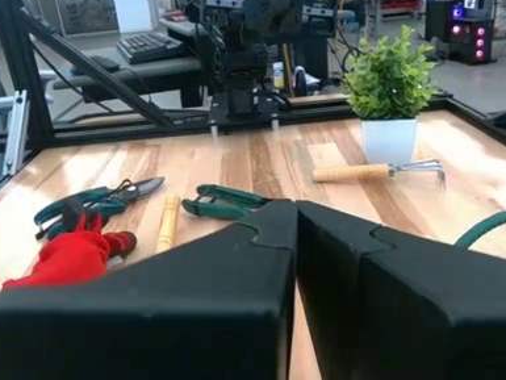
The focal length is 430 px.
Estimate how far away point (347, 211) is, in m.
0.470
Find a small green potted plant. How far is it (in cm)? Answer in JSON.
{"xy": [389, 83], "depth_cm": 51.3}
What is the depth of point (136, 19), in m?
4.432
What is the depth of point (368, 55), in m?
0.534
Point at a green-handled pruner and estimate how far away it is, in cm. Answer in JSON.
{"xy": [241, 196], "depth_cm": 50.0}
